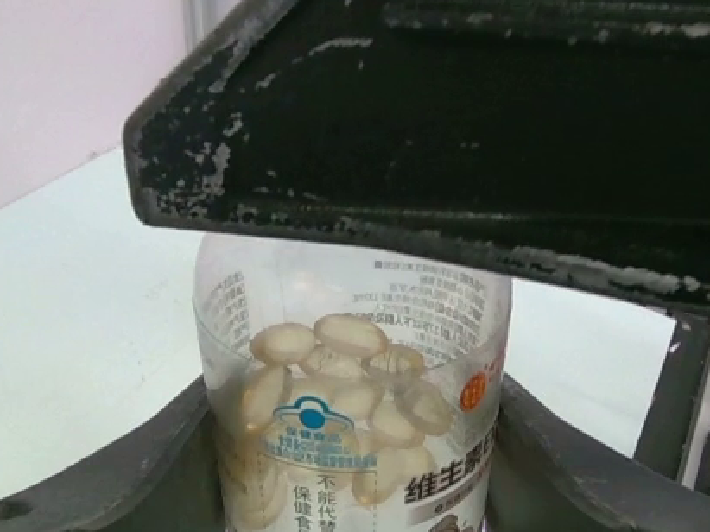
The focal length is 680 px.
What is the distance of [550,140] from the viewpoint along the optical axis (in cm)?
6.8

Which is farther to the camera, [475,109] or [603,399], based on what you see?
[603,399]

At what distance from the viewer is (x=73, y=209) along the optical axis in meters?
0.775

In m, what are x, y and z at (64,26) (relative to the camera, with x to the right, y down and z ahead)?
(-0.319, -0.263, 0.754)

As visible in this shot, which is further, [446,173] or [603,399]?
[603,399]

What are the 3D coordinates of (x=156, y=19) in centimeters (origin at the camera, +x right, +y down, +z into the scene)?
(-25.0, -31.0, 86.4)

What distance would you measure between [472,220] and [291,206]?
0.066ft

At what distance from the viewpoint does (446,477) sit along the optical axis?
108 millimetres

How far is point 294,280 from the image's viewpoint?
0.101 meters

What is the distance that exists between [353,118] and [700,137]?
0.034m

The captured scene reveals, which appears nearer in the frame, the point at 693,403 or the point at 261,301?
the point at 261,301

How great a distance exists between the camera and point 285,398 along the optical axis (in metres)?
0.102

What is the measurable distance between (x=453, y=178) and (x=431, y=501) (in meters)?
0.060

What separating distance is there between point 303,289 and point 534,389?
0.552 m

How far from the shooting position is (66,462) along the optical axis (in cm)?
52.0

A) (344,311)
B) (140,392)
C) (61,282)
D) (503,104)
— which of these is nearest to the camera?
(503,104)

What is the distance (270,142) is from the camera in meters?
0.075

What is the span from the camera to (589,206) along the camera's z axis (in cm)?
7.0

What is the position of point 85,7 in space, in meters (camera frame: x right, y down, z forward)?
(-0.303, -0.290, 0.770)

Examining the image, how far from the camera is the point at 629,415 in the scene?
0.598 meters

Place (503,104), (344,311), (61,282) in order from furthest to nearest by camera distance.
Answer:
(61,282), (344,311), (503,104)

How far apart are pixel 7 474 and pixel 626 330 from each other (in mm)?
578

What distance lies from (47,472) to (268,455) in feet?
1.575
